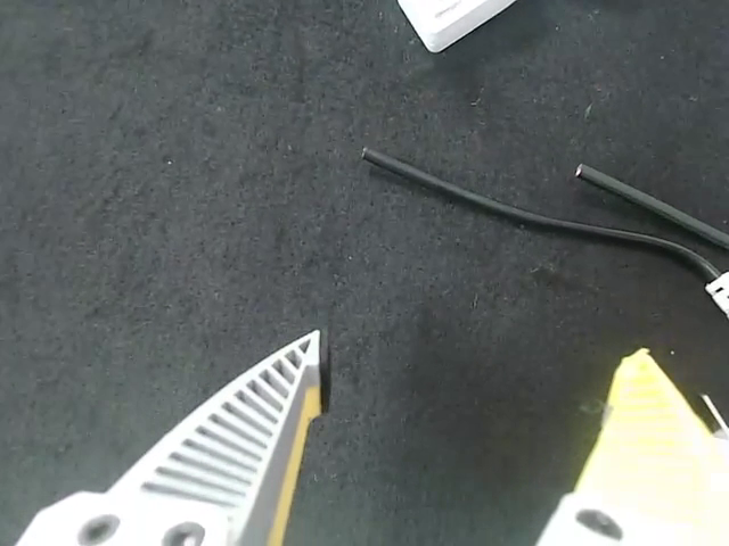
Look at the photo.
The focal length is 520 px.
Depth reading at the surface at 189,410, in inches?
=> 6.8 inches
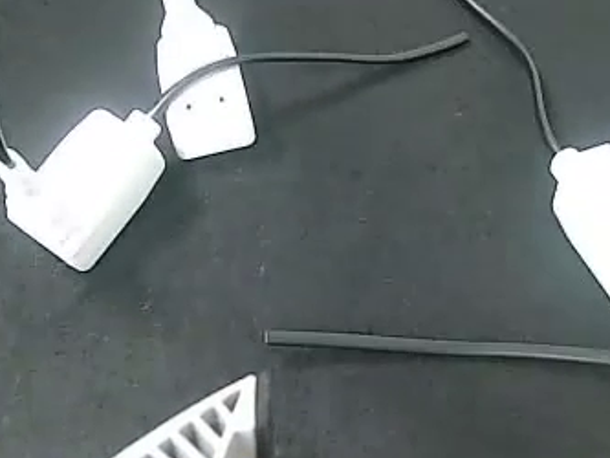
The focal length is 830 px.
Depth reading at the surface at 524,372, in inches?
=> 10.1 inches
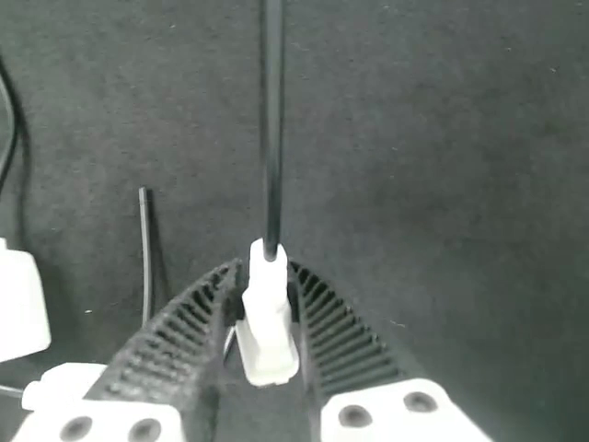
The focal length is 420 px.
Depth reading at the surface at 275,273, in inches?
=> 4.6 inches
